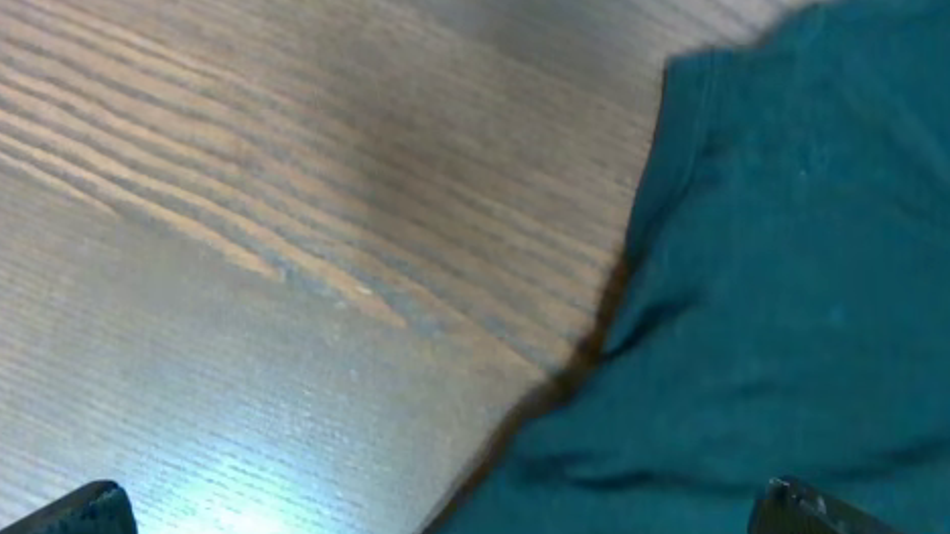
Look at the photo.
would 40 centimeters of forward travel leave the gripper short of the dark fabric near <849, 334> No
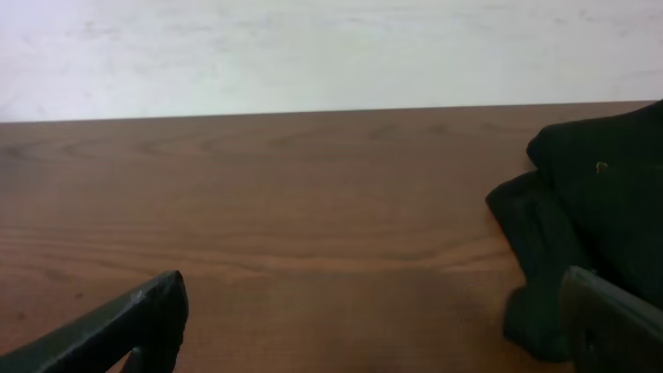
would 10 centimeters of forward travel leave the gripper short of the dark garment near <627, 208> Yes
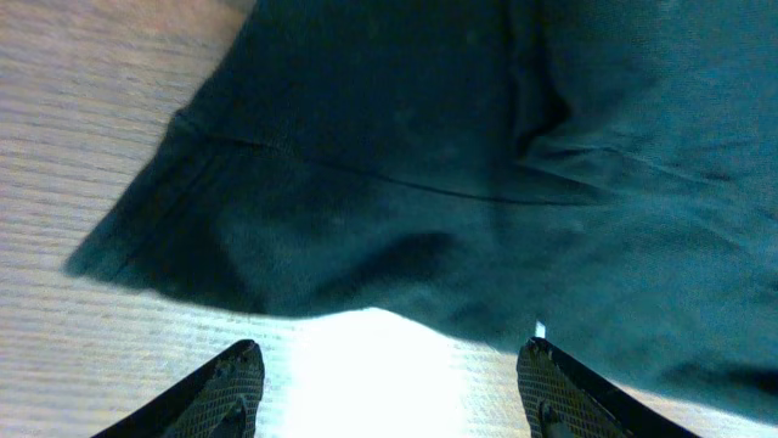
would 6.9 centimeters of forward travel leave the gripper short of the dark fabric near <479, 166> No
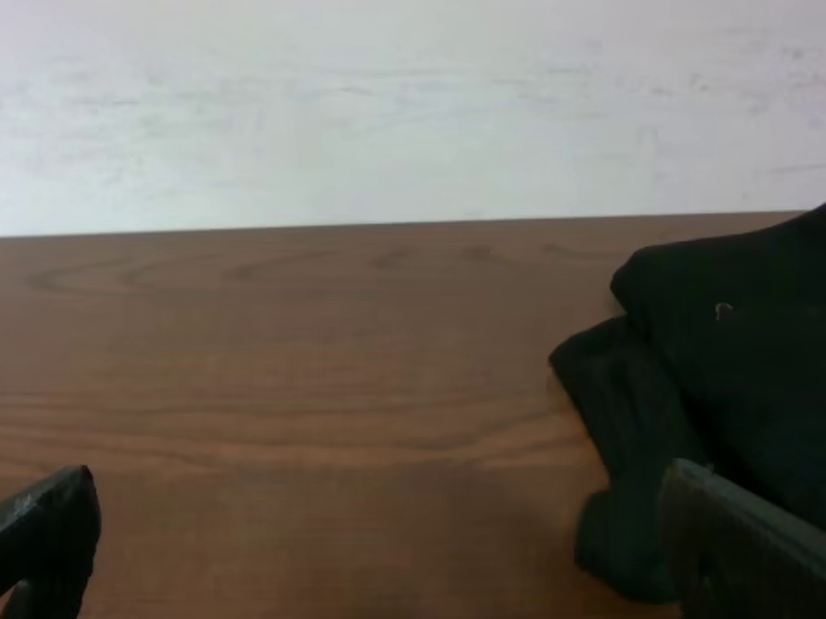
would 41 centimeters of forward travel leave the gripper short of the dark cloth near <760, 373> No
